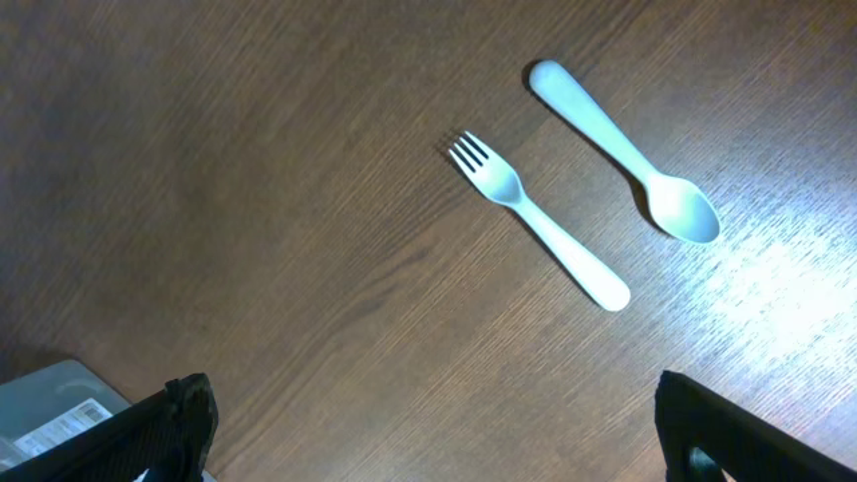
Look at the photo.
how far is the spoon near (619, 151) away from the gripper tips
Straight-line range from the fingertips to the spoon near (619, 151): 0.243 m.

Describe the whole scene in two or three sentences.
A pale blue fork and a matching spoon lie on a dark brown wood-grain surface, with a bright glare on the right. Two black gripper fingers reach in from the bottom corners, and part of a grey object with a white barcode label shows at the lower left.

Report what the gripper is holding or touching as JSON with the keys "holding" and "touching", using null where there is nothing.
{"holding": null, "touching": null}

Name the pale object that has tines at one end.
A fork

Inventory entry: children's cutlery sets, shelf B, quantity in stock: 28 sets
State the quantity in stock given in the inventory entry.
28 sets

